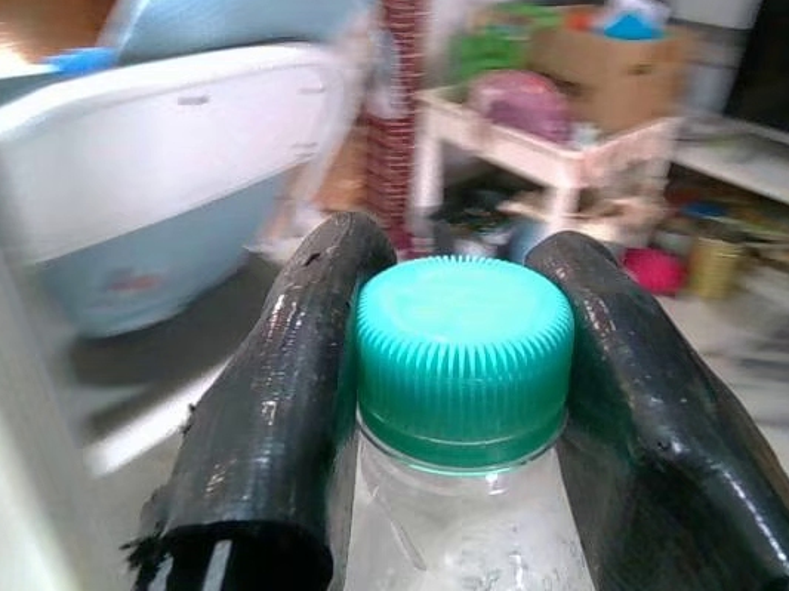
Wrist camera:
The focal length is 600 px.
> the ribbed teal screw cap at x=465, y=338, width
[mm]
About 25 mm, judging by the image.
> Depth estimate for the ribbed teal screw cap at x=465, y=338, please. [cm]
Around 6.7 cm.
